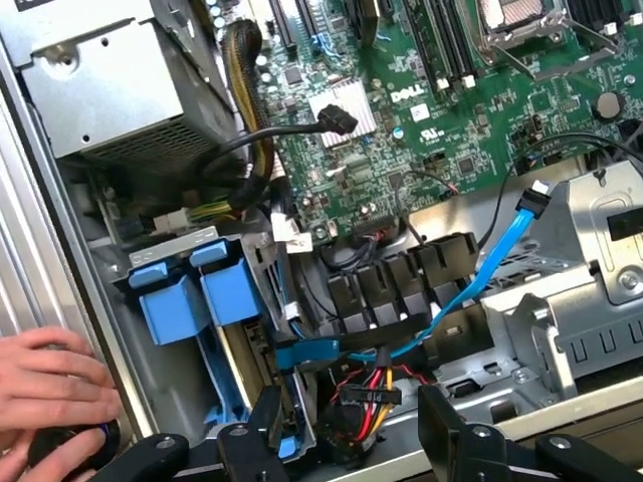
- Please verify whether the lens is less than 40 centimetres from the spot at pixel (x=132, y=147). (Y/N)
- Y.
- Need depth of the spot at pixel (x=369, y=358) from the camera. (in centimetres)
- Roughly 23.8 centimetres.
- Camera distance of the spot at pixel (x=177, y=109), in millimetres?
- Roughly 177 millimetres.
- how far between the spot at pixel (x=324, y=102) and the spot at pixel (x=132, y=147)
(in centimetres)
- Roughly 16.5 centimetres.
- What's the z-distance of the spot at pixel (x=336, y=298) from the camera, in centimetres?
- Roughly 25.6 centimetres.
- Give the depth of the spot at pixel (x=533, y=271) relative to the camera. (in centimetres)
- Roughly 26.7 centimetres.
